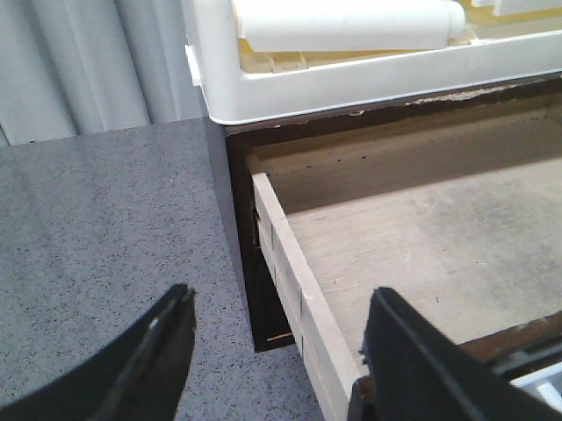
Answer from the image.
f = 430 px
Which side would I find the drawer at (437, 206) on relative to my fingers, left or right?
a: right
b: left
a
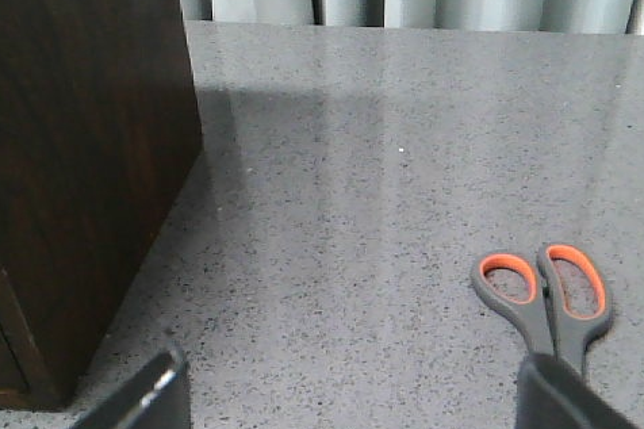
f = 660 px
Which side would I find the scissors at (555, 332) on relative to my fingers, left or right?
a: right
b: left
a
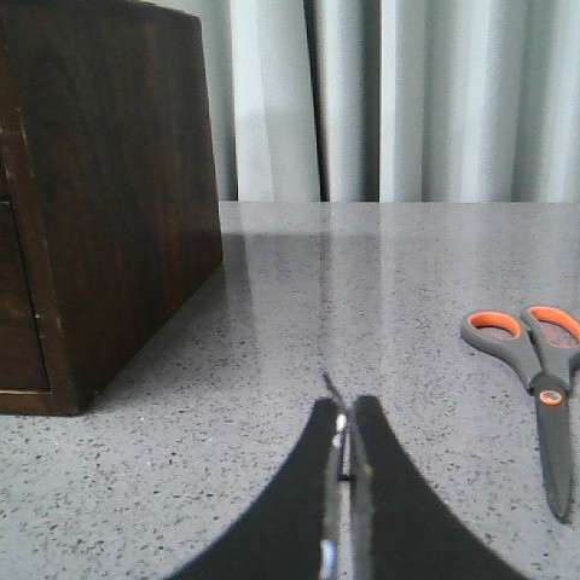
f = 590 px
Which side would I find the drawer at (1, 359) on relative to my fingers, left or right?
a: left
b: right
a
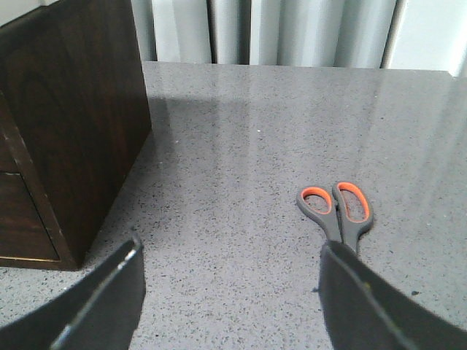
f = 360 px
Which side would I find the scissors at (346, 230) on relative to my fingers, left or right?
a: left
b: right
b
